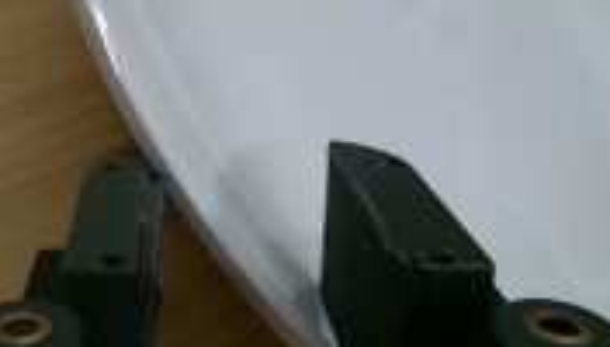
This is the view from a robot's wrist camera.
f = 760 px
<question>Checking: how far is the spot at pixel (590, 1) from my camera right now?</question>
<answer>24.2 centimetres</answer>
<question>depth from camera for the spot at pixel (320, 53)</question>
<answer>17.7 centimetres</answer>
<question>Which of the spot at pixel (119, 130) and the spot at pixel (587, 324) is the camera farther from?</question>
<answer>the spot at pixel (119, 130)</answer>
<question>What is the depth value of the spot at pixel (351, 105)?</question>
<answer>17.7 centimetres</answer>
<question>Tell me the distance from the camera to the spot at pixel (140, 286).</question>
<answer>7.5 centimetres</answer>
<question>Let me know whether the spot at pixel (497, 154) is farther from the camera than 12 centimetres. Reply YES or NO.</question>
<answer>YES</answer>
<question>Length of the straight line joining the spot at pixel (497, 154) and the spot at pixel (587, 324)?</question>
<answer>13.2 centimetres</answer>
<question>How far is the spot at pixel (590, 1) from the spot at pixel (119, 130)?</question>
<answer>15.6 centimetres</answer>
